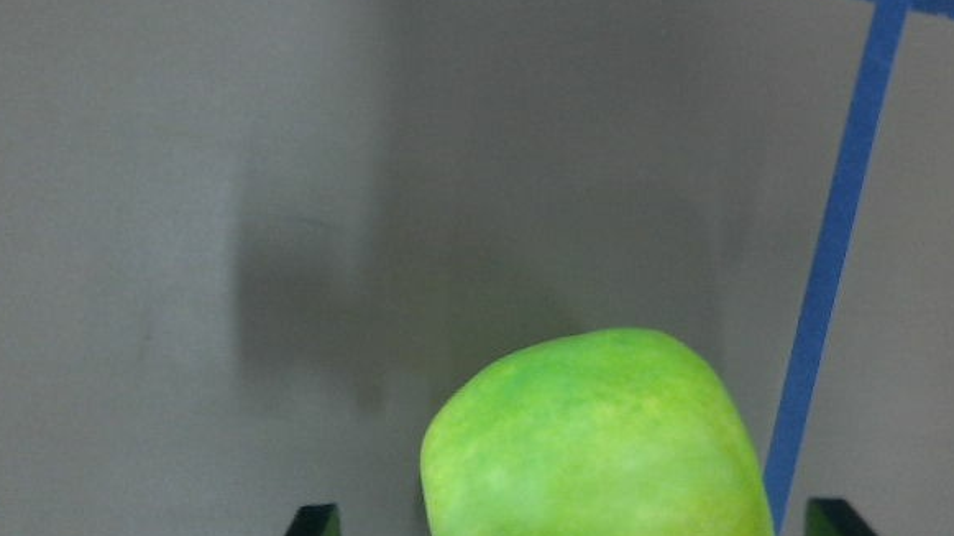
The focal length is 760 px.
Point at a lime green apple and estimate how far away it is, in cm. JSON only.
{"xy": [590, 471], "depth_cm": 14.5}
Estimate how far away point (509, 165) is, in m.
0.20
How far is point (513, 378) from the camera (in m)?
0.16
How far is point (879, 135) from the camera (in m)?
0.21
